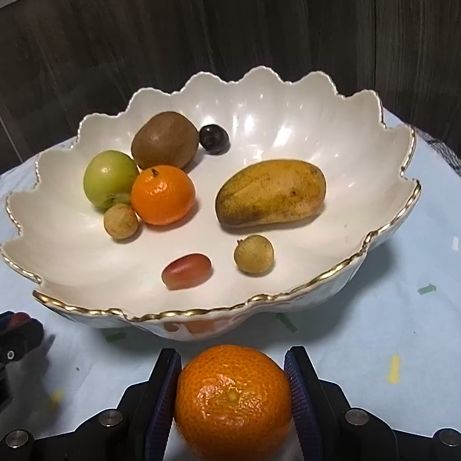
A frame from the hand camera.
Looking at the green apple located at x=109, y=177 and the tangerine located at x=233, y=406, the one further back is the green apple.
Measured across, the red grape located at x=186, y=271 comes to 1.9 cm.
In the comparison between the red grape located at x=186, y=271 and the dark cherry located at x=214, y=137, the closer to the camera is the red grape.
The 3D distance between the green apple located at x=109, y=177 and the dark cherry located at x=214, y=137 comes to 10.5 cm.
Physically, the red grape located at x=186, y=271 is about 3.1 cm in length.
